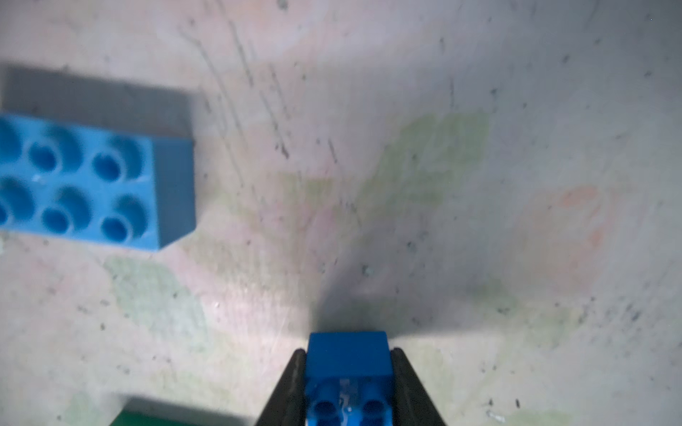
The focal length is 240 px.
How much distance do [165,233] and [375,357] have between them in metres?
0.080

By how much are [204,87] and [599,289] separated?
0.550 feet

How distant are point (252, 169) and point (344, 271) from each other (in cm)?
5.1

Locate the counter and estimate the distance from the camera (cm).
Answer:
[480, 185], 8.9 cm

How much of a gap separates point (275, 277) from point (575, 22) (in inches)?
5.10

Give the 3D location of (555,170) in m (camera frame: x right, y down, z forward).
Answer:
(0.077, -0.014, 0.087)

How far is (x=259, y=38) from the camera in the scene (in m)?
0.079

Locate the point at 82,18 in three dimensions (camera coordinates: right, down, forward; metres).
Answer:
(-0.081, -0.057, 0.078)

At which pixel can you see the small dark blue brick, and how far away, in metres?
(347, 369), 0.079 metres

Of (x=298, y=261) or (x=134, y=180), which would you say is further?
(x=298, y=261)

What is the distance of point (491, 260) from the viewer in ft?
0.313

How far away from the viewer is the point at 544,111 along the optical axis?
82 millimetres

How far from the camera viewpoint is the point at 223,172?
89mm

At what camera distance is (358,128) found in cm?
8.5

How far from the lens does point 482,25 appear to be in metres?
0.077

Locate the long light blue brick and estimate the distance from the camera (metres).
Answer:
[81, 180], 0.070 metres

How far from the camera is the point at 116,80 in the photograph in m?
0.082

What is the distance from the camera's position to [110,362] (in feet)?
0.363

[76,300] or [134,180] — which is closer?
[134,180]
